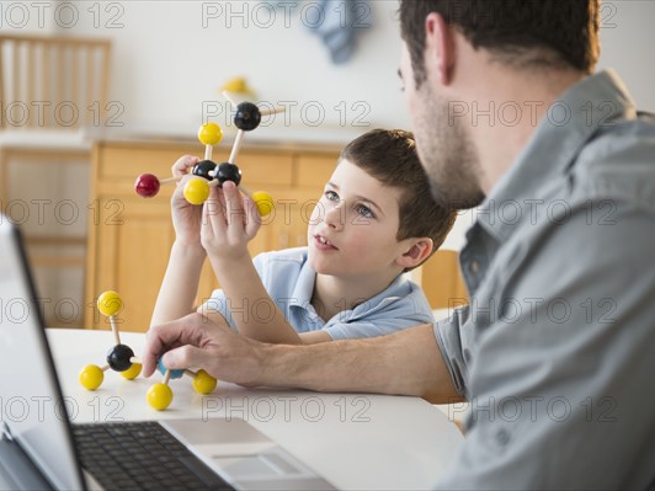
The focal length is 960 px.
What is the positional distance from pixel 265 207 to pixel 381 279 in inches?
18.7

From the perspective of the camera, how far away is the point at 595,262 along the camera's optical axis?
680 mm

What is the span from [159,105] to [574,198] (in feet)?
12.8

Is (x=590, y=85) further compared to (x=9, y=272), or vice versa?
(x=590, y=85)

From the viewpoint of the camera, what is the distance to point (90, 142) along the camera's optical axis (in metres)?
3.33

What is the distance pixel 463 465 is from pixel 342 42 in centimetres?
387

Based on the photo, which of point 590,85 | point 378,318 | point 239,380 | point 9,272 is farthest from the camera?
point 378,318

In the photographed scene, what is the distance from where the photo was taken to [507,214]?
0.81 metres

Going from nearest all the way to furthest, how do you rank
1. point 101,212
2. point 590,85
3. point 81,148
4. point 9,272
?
1. point 9,272
2. point 590,85
3. point 101,212
4. point 81,148

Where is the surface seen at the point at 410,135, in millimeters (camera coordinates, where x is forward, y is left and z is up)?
(1688, -146, 193)

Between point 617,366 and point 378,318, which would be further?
point 378,318

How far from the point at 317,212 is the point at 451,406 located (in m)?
0.55

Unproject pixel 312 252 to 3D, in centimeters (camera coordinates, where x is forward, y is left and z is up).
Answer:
(156, 3, -1)

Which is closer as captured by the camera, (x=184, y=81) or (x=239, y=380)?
(x=239, y=380)

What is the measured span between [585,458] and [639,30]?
442 centimetres

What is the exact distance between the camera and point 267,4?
4.44 meters

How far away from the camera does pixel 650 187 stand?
694 millimetres

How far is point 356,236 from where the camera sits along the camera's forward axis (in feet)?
5.20

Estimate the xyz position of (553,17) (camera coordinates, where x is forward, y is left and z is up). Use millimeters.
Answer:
(895, -210, 212)

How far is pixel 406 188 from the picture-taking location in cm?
162

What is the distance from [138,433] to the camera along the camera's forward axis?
0.92 meters

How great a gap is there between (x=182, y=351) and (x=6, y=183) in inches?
123

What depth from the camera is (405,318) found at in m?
1.50
